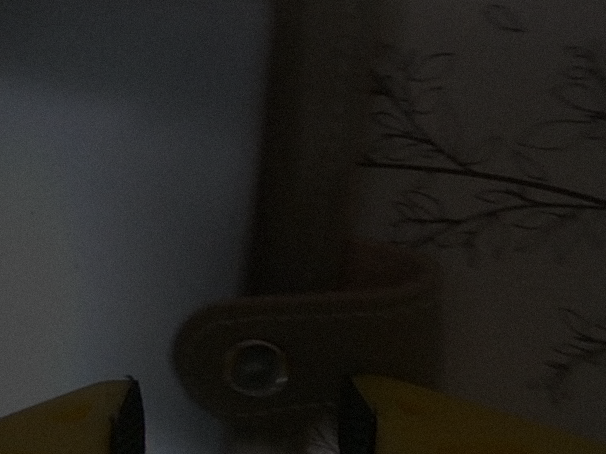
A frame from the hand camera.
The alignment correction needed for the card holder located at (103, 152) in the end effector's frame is two centimetres left and three centimetres up.
